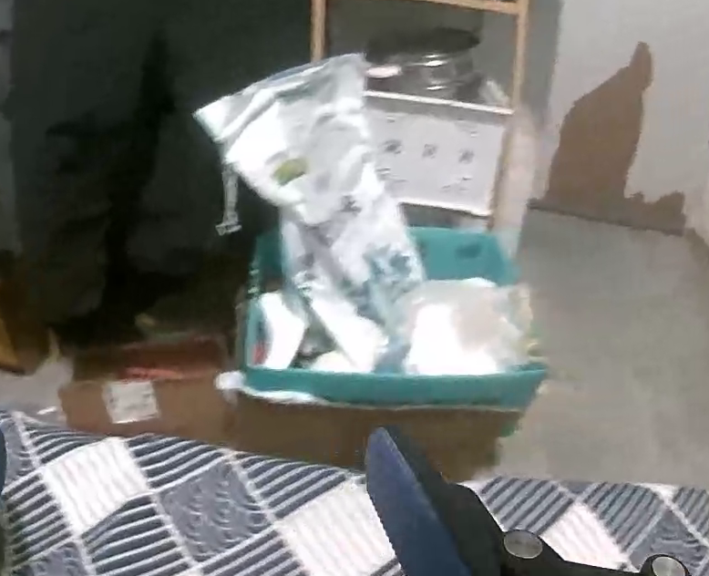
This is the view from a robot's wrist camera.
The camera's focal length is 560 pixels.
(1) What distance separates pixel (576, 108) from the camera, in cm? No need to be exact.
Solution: 156 centimeters
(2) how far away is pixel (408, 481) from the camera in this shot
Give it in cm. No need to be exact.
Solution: 10 centimeters
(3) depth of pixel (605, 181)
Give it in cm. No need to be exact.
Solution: 169 centimeters
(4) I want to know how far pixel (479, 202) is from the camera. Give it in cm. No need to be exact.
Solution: 83 centimeters
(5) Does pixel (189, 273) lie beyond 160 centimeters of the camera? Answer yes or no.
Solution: No
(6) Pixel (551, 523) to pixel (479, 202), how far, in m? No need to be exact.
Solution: 0.51 meters
